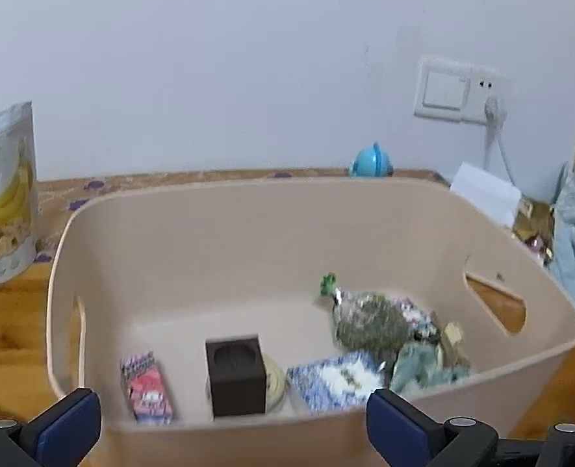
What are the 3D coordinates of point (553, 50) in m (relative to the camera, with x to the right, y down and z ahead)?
(0.461, -0.320, 0.700)

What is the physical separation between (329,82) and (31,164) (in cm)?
40.0

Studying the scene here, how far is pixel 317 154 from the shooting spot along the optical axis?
69.3cm

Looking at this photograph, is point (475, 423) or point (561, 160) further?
point (561, 160)

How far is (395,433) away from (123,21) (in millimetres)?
565

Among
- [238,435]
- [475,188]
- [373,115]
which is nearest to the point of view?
[238,435]

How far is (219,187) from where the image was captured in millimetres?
346

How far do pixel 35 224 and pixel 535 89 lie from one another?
78.0 centimetres

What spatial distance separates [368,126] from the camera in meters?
0.691

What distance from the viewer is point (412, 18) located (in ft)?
2.042

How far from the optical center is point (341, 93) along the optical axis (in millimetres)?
655

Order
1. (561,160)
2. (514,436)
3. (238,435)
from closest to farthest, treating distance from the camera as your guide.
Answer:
(238,435), (514,436), (561,160)

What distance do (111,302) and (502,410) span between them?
0.925 ft

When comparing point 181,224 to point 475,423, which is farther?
point 181,224

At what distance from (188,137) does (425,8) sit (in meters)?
0.383

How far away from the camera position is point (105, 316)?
0.341 m

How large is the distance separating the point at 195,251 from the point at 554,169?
767mm

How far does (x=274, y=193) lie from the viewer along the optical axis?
14.21 inches

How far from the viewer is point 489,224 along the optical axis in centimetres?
34.9

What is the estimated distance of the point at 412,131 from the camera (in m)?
0.714

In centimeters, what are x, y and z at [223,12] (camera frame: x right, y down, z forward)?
(-7.4, -27.8, 55.9)

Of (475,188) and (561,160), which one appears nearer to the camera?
(475,188)

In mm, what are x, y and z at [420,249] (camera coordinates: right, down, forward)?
(116, 12, 410)
